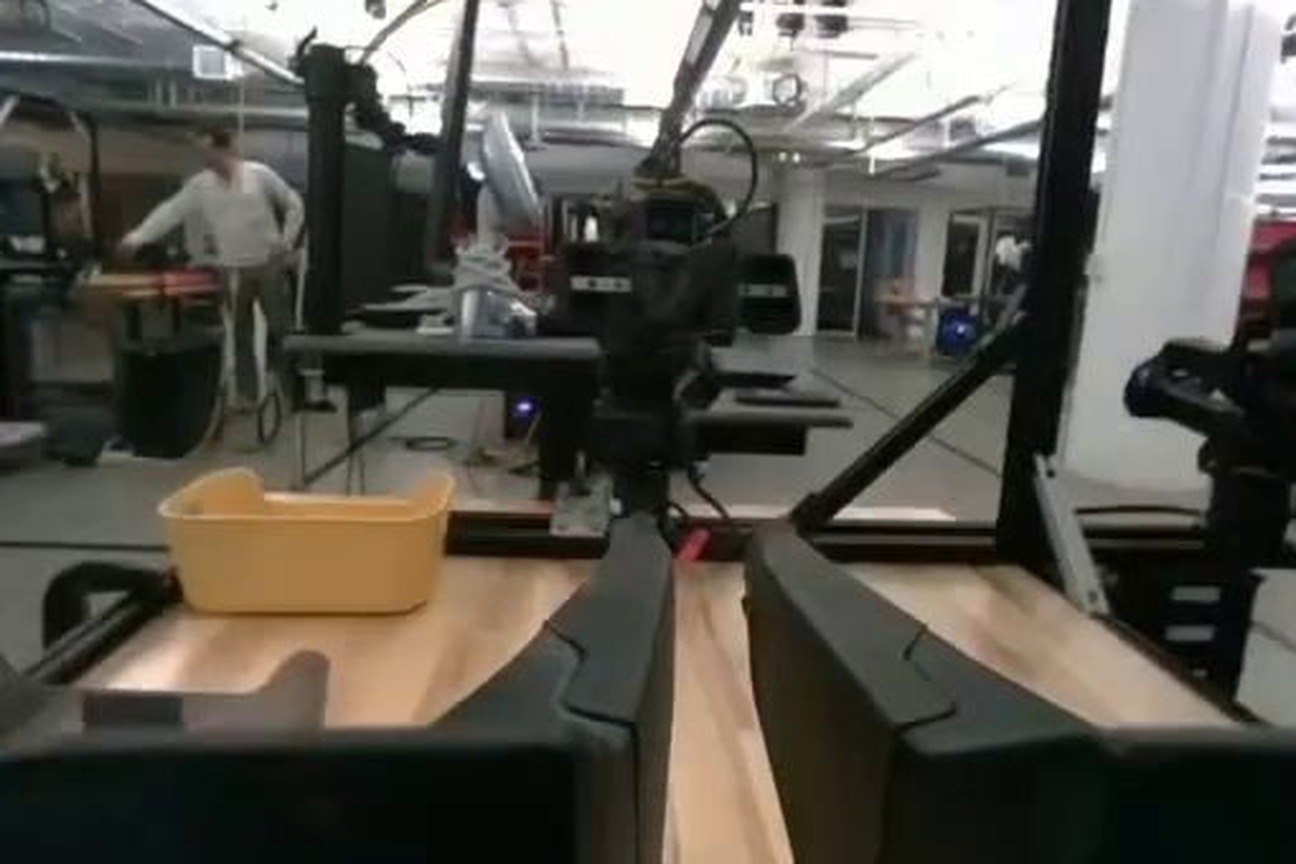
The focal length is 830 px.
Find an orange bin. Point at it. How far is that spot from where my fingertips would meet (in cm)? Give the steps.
Where the fingertips would meet: at (713, 558), depth ≈ 11.0 cm
Orange bin: at (278, 550), depth ≈ 58.8 cm
Ahead = object depth - fingertip depth = 58.8 - 11.0 = 47.8 cm
Right of the fingertips ≈ -26.7 cm
Down from the fingertips ≈ 7.8 cm
Distance = √(ahead² + right² + down²) = √(47.8² + (-26.7)² + 7.8²) = 55.3 cm
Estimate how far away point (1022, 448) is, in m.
0.760
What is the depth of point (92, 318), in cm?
488.5
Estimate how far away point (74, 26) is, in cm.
465.3
